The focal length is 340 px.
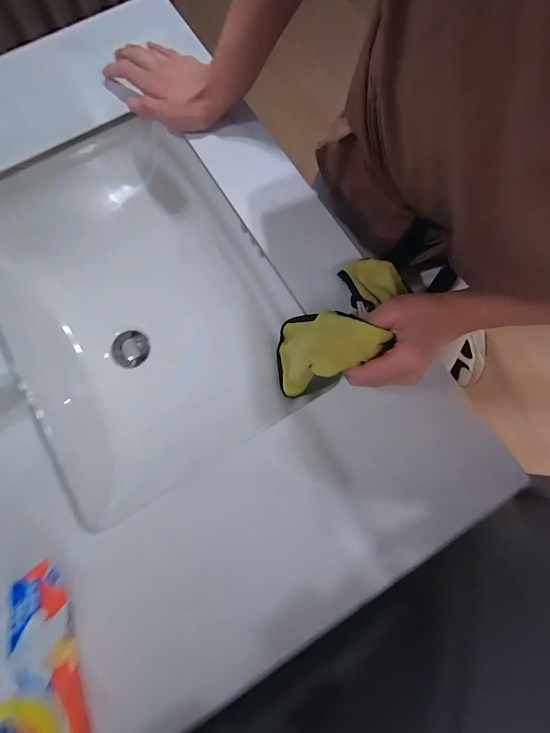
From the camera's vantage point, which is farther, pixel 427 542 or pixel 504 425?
pixel 504 425

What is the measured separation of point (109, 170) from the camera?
45.8 centimetres

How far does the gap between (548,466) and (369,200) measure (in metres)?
1.073

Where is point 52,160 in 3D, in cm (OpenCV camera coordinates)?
(-28.4, -26.4, 43.0)

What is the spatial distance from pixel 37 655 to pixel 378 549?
29.7cm

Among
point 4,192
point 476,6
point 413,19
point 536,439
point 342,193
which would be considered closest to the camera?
point 476,6

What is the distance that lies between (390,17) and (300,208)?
0.208 meters

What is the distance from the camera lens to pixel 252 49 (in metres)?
0.374

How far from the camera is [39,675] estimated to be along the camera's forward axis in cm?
26.2

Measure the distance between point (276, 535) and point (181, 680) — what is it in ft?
0.457

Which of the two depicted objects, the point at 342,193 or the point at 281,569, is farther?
the point at 342,193

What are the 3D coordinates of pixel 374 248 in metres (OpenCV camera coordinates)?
(0.163, -0.194, 0.553)

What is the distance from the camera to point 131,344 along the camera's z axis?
51.9 centimetres

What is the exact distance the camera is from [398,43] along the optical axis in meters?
0.211

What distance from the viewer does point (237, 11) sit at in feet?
1.114

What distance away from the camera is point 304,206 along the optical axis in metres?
0.405

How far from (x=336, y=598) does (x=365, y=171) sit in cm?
51.6

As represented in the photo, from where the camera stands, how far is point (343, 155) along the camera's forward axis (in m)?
0.490

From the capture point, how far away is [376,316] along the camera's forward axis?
301 mm

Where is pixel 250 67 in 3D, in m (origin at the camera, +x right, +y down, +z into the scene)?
(-0.028, -0.344, 0.388)

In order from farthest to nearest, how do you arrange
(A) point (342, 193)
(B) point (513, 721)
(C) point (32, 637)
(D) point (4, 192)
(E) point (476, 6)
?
(A) point (342, 193)
(D) point (4, 192)
(B) point (513, 721)
(C) point (32, 637)
(E) point (476, 6)

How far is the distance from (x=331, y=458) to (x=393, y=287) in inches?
8.14

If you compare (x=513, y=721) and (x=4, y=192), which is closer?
(x=513, y=721)
